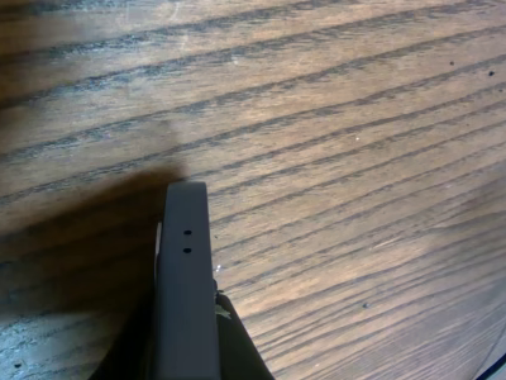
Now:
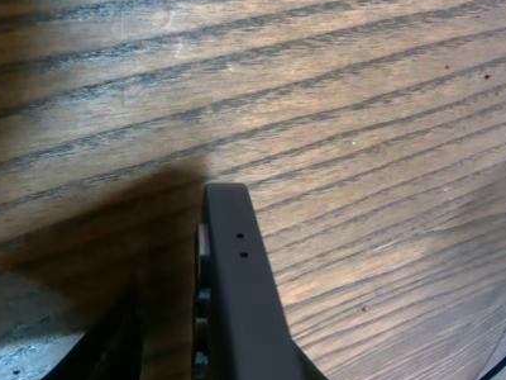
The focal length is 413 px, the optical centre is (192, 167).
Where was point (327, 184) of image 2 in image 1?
[330, 179]
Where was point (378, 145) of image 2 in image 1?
[382, 141]
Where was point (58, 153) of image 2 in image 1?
[62, 146]
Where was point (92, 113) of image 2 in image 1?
[96, 105]
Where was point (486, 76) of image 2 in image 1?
[490, 73]
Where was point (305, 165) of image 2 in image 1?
[309, 160]
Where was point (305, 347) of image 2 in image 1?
[305, 343]
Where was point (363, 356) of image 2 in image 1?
[363, 353]
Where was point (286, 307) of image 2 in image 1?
[287, 303]
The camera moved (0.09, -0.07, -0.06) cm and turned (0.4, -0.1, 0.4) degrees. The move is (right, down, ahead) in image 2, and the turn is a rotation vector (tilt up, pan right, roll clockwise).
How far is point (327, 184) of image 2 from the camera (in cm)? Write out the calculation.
In image 1: (330, 179)
Lens distortion: small
Corrected for the turn = (330, 179) rotated by (-0.4, 0.1, -0.4) degrees = (331, 181)
Shift in x = 331 − 327 = 4 px, too small to triangulate
Depth by eye ≈ 11.2 cm
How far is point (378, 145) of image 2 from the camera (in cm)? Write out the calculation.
In image 1: (382, 141)
Lens distortion: small
Corrected for the turn = (382, 141) rotated by (-0.4, 0.1, -0.4) degrees = (383, 143)
Shift in x = 383 − 378 = 5 px, too small to triangulate
Depth by eye ≈ 11.6 cm
